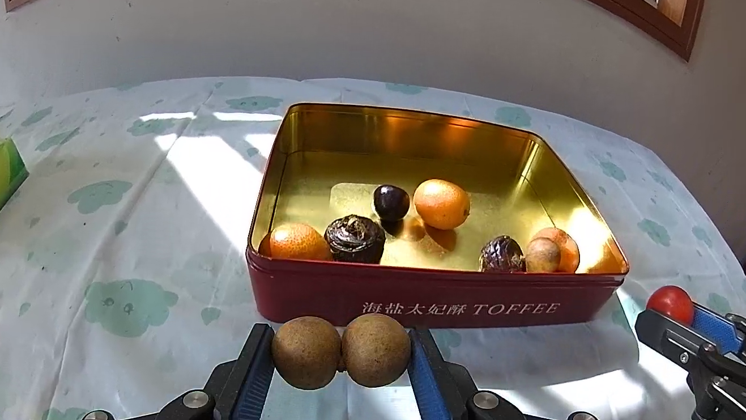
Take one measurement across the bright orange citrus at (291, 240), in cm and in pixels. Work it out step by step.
Physical size ~ 3.1 cm
Edges: (268, 239), (326, 242)
Size in pixels = sqrt((326 - 268)**2 + (242 - 239)**2) = 58 px
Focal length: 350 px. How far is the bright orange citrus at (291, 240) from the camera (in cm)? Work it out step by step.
Distance = focal length * physical size / size in pixels = 350 * 3.1 / 58 = 18.7 cm
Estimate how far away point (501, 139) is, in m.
0.291
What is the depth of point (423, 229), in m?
0.250
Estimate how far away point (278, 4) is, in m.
0.470
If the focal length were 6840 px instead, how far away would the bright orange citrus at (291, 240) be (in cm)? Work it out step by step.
Distance = focal length * physical size / size in pixels = 6840 * 3.1 / 58 = 365.6 cm
